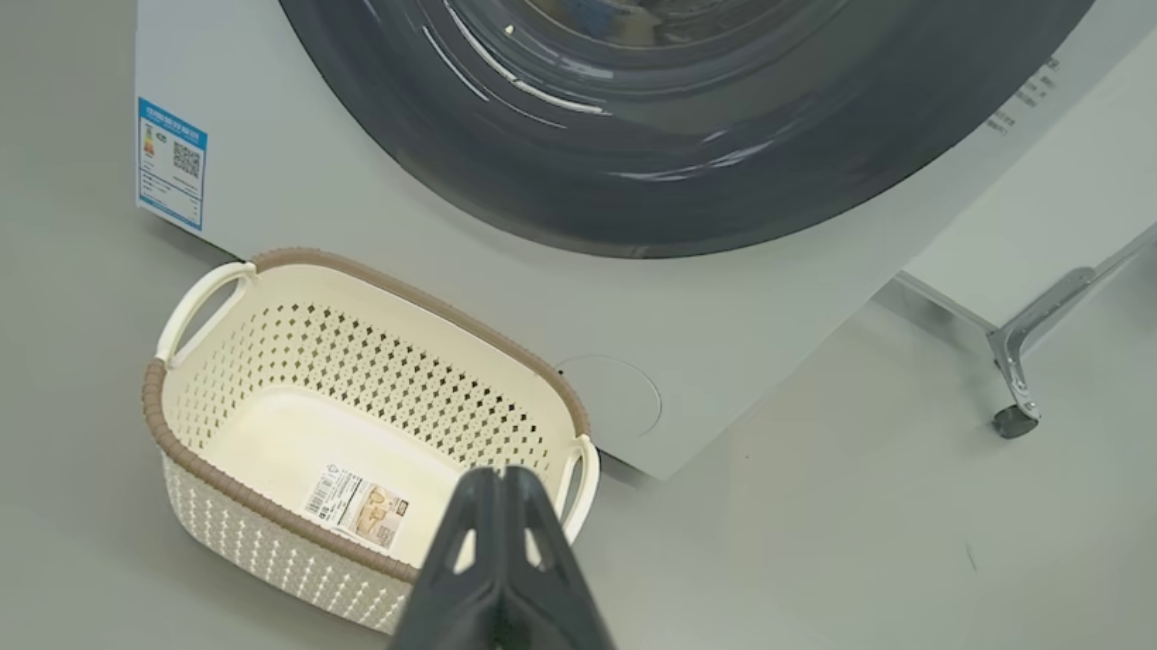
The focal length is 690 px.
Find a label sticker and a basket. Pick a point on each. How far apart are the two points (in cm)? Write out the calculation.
Label sticker: at (360, 506), depth ≈ 57.6 cm
Basket: at (340, 391), depth ≈ 62.6 cm
Difference in the image plane ≈ 10.0 cm
Depth difference = 62.6 − 57.6 = 5.0 cm
Total distance = √(difference in the image plane² + depth difference²) = √(10.0² + 5.0²) = 11.2 cm
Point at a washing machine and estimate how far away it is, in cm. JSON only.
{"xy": [635, 112], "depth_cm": 43.9}
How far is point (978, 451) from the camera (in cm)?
105.9
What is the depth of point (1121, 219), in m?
1.043
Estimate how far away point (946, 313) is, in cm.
134.9
